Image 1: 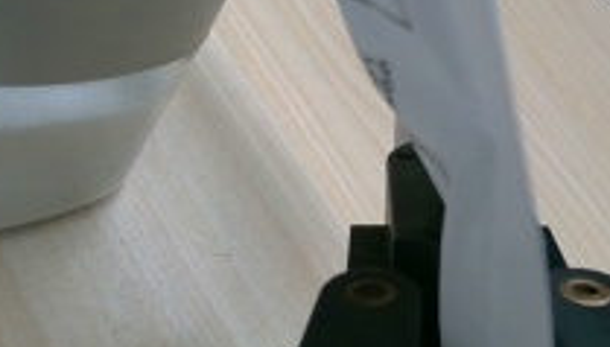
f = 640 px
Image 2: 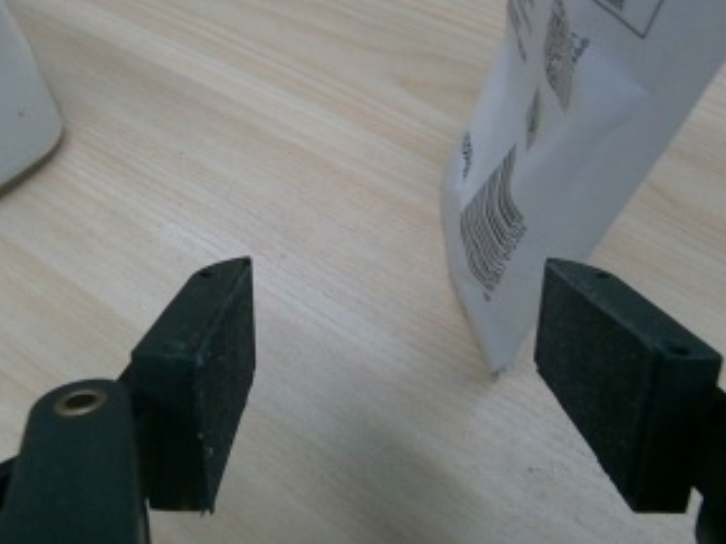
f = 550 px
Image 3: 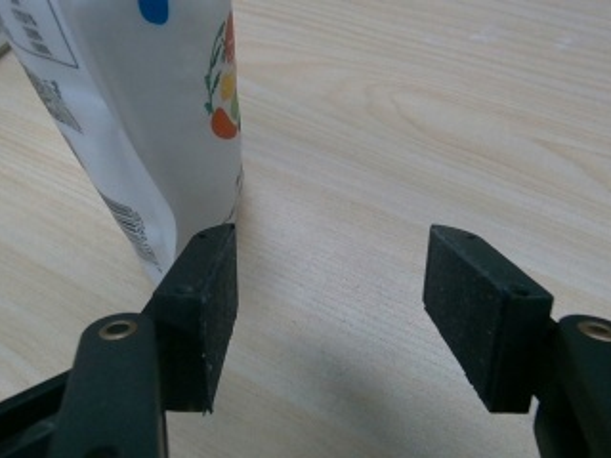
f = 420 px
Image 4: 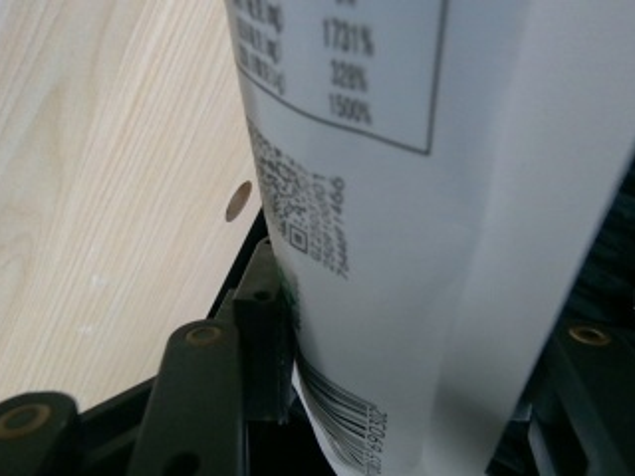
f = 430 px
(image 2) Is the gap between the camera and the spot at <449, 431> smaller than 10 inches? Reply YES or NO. YES
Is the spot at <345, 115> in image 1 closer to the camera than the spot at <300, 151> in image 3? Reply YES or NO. NO
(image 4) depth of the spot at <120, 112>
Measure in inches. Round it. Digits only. 9
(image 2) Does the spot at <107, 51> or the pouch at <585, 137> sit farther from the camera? spot at <107, 51>
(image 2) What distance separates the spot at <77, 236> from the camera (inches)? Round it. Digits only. 6
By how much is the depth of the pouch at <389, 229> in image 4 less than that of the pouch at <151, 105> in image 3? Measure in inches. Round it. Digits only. 1
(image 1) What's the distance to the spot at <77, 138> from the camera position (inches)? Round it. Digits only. 6
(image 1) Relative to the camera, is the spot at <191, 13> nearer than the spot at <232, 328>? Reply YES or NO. YES
